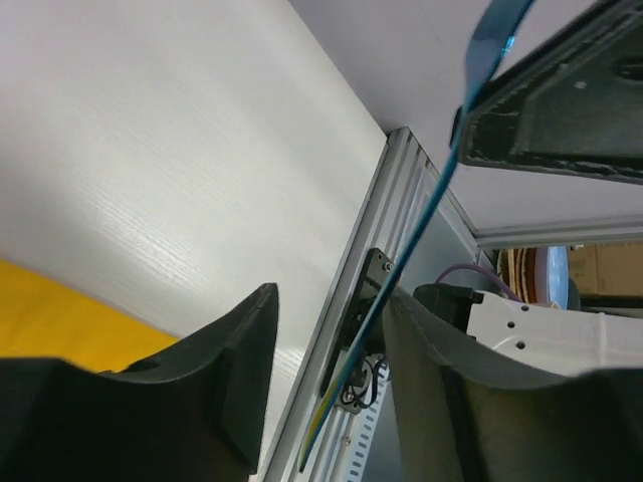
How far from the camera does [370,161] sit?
53.7 cm

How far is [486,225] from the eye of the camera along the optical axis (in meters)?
0.753

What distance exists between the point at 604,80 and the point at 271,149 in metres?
0.350

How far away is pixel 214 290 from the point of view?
1.139 ft

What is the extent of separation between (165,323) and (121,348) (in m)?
0.037

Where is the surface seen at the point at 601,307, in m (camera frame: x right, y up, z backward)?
(2.280, -0.548, -3.223)

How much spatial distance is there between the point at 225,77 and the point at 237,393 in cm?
34.9

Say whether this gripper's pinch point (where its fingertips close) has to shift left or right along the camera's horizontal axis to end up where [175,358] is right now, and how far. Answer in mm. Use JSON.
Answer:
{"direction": "left", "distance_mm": 31}

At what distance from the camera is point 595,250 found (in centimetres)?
350.1

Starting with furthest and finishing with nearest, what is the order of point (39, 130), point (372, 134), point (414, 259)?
point (414, 259)
point (372, 134)
point (39, 130)

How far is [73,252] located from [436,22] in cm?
44.6

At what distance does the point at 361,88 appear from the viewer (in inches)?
21.46

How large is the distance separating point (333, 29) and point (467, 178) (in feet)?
1.068

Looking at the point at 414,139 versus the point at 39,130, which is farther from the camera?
the point at 414,139

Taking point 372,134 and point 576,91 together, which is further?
point 372,134

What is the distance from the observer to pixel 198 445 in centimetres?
6.5

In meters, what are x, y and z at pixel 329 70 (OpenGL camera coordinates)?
(0.003, 0.212, -0.486)

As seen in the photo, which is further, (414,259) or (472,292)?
(414,259)

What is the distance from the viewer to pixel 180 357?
3.09 inches

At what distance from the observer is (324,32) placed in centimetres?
48.0

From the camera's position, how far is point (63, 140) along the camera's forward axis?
0.882 ft

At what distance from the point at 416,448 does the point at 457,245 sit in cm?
66.0

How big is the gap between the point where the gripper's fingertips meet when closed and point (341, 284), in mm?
329

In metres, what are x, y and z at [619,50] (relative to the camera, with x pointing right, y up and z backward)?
(0.062, 0.041, -0.083)

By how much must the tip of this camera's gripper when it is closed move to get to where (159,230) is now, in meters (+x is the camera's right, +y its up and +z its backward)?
(-0.136, 0.028, -0.165)

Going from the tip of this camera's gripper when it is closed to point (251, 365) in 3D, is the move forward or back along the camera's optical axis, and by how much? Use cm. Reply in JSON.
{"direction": "back", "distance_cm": 4.6}

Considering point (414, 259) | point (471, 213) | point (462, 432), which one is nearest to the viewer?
point (462, 432)
